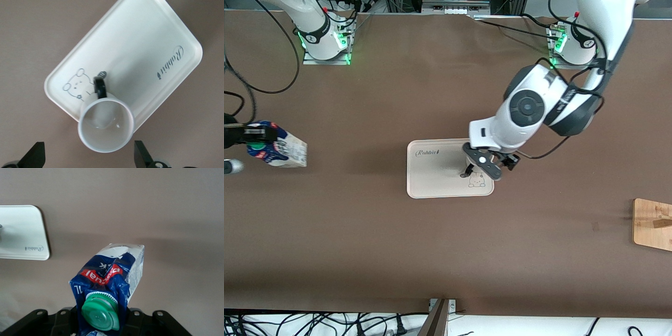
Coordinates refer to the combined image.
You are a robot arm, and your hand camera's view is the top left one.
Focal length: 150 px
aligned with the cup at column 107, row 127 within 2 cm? No
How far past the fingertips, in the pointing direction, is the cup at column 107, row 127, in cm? The cup at column 107, row 127: 17.1 cm.
